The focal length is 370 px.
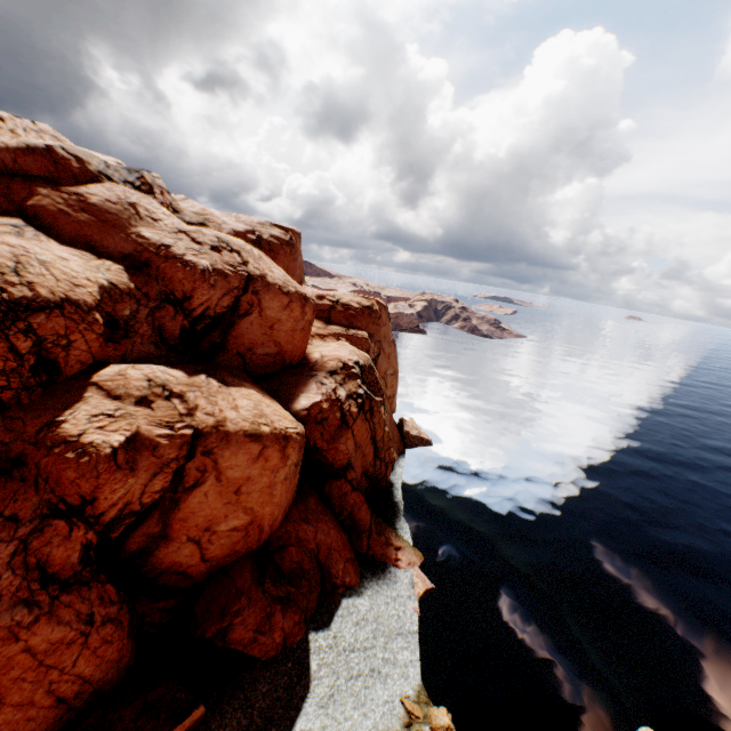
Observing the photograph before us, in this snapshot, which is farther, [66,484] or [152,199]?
[152,199]

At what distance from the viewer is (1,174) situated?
2594cm

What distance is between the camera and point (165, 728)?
677 inches

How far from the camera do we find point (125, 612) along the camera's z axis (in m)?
20.1

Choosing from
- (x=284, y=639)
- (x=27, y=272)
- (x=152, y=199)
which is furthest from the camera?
(x=152, y=199)

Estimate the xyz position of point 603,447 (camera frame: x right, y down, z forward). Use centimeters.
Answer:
(4164, 1428, 6391)

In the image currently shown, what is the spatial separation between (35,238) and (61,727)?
27.7 metres

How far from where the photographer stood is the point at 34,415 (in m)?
18.7

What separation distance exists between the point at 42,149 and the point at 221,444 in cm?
2640

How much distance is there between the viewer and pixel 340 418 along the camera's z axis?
3462 centimetres

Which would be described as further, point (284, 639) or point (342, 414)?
point (342, 414)

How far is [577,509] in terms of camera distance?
4553cm

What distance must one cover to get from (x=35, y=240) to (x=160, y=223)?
8752mm

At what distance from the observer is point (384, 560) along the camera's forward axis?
32.8 metres

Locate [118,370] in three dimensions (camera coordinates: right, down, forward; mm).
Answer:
(-15466, 321, 22859)

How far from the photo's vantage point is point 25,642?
1612cm

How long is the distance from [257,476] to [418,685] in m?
17.6

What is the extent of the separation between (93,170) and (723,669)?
63627 millimetres

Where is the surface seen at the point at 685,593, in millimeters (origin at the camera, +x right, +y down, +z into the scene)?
(30871, 21957, 35219)

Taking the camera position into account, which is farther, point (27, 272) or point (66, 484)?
point (27, 272)

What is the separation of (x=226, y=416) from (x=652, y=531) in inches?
1977

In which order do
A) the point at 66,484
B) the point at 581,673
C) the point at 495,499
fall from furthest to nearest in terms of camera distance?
the point at 495,499, the point at 581,673, the point at 66,484

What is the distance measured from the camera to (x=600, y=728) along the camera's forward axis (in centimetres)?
2364
